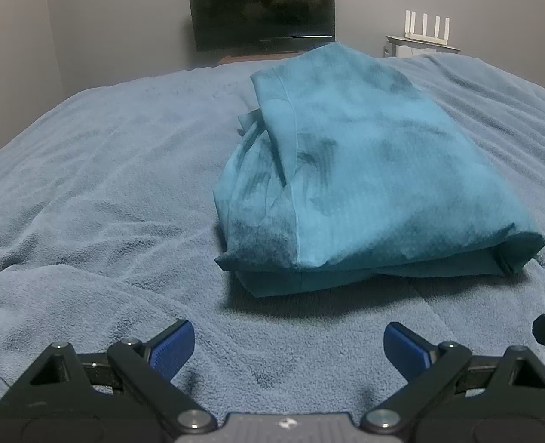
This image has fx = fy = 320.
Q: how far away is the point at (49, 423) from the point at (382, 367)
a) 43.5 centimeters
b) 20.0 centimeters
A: b
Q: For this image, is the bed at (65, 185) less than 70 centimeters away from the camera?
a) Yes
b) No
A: a
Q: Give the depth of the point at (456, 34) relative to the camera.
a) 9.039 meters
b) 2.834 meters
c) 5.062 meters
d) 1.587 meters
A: d
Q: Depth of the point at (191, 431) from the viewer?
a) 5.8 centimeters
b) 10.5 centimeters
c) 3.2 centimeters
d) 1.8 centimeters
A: a
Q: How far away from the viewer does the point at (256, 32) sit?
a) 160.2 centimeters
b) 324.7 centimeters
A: a
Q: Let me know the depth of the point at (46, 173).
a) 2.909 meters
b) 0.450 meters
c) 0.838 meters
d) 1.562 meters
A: b
